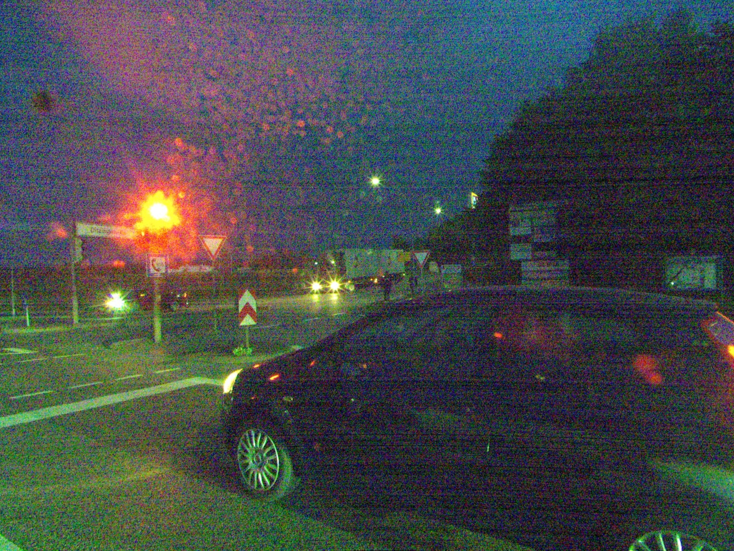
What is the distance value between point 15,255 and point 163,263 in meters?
23.5

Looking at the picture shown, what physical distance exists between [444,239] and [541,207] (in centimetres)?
3037

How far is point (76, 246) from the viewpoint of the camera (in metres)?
17.7

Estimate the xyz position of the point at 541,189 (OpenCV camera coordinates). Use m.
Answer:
(9.64, -4.54, 24.61)

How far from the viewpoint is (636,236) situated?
17.5 m

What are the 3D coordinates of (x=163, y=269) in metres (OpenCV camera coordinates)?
(-5.43, -0.14, 12.29)

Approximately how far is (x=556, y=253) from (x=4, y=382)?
23328 millimetres

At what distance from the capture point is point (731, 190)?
22.9m

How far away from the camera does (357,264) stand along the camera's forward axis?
4538cm

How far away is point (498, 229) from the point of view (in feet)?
87.1

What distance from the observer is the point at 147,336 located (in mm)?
13910

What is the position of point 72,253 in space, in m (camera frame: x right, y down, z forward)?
(-11.12, -0.81, 17.50)

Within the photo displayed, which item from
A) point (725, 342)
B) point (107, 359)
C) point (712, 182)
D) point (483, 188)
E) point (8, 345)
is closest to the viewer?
point (725, 342)

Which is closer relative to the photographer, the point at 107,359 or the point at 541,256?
the point at 107,359

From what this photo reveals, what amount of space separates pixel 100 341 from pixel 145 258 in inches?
115

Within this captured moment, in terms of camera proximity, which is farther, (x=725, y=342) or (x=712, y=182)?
(x=712, y=182)

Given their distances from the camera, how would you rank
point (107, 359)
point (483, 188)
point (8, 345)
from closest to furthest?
point (107, 359), point (8, 345), point (483, 188)

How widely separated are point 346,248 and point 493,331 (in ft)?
136

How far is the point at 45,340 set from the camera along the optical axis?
13322mm

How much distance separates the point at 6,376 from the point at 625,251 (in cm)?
2052

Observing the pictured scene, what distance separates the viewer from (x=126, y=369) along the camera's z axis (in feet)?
27.4

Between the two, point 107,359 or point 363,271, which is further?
point 363,271

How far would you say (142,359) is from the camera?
376 inches
